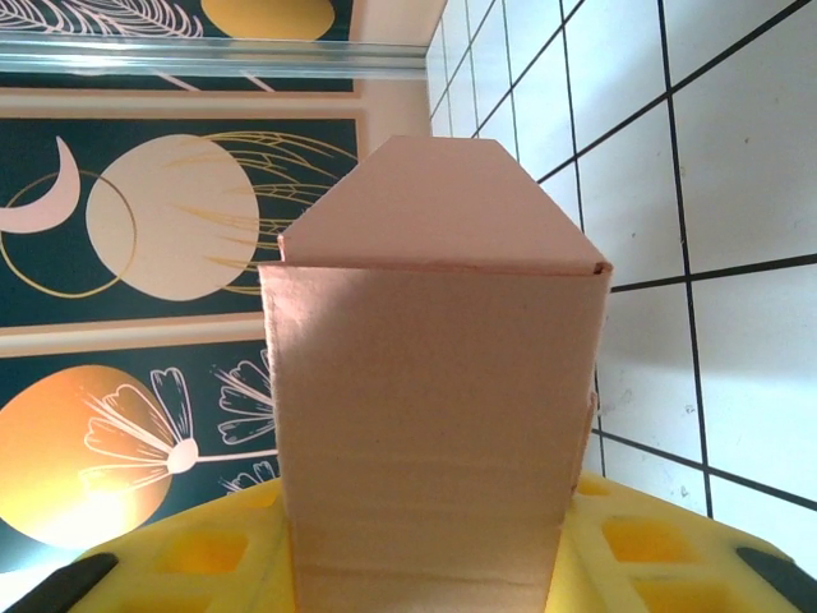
**Question:** Which one, up or down in the camera frame, makes the tool point straight at the paper box located at (435,294)? Answer in a sentence.
**Answer:** Going by the hand-eye camera, the hand must shift toward the paper box located at (435,294) up.

**Question:** For this image, determine the depth of the paper box located at (435,294). Answer in a sentence.
**Answer:** The paper box located at (435,294) sits 57 mm from the camera.

**Question:** Estimate how far the paper box located at (435,294) sits to the left or right of the gripper tips. Answer in a sentence.
**Answer:** Measured left/right from the fingertips, the paper box located at (435,294) sits 1 mm to the right.

